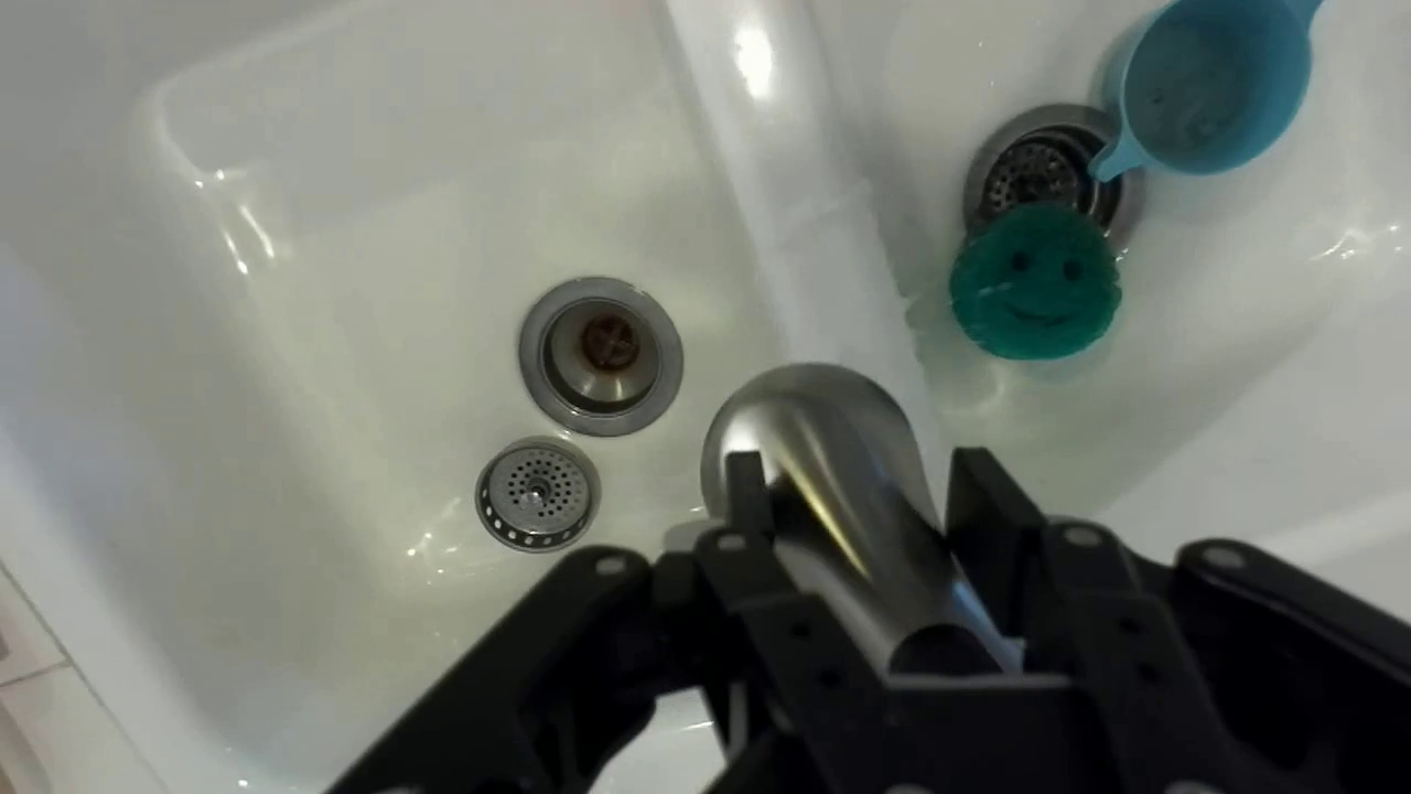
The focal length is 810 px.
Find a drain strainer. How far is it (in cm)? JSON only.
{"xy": [536, 492], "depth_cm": 57.0}
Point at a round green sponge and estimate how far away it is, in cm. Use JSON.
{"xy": [1036, 293], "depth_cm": 50.4}
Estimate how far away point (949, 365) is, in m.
0.542
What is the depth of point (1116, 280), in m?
0.504
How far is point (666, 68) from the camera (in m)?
0.493
